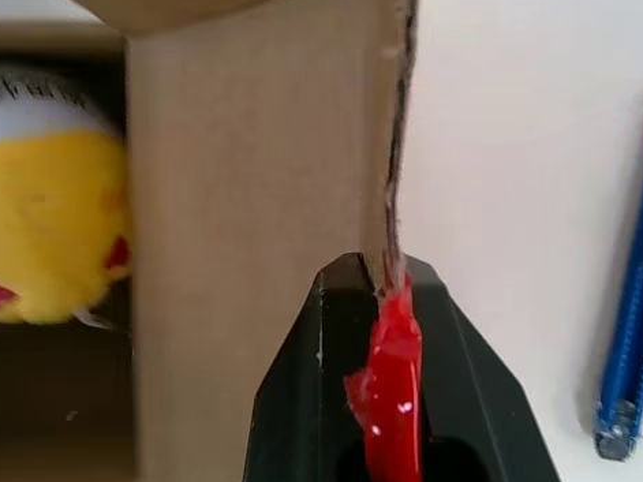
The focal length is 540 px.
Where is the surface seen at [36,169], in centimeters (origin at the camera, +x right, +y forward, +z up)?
(-8.1, 15.6, 2.0)

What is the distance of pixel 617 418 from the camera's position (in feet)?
0.646

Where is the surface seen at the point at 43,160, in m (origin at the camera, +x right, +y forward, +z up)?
(-0.080, 0.157, 0.023)

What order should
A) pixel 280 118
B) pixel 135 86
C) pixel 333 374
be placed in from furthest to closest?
pixel 135 86, pixel 280 118, pixel 333 374

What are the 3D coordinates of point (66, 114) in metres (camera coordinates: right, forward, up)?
(-0.077, 0.163, 0.038)

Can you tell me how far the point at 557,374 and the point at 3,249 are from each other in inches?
7.83

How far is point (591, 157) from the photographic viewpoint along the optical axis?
20.3 centimetres

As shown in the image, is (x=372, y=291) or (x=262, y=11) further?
(x=262, y=11)

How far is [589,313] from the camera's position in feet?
0.683

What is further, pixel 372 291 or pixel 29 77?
pixel 29 77

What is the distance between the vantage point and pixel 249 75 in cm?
12.9

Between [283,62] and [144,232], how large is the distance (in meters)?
0.080

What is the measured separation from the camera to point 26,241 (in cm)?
15.4

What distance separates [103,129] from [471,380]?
5.64 inches

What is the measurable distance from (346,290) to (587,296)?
6.56 inches

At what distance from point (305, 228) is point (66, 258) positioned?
8.3cm

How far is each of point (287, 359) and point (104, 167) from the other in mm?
120

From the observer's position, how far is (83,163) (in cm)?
16.2

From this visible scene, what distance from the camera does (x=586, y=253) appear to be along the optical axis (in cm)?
20.6

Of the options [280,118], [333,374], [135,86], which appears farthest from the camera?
[135,86]

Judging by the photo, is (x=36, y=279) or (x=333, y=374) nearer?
(x=333, y=374)

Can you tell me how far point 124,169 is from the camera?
0.172 meters

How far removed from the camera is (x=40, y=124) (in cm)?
15.9
